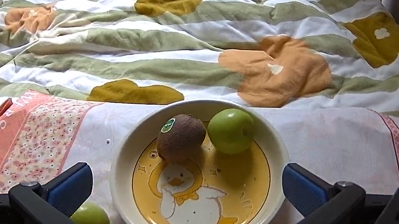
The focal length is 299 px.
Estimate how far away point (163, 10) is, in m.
0.924
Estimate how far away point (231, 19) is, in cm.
81.6
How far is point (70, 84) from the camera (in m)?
0.791
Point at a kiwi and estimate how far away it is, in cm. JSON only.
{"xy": [180, 137], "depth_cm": 33.3}
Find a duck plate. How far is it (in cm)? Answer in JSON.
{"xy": [276, 153], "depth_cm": 32.1}
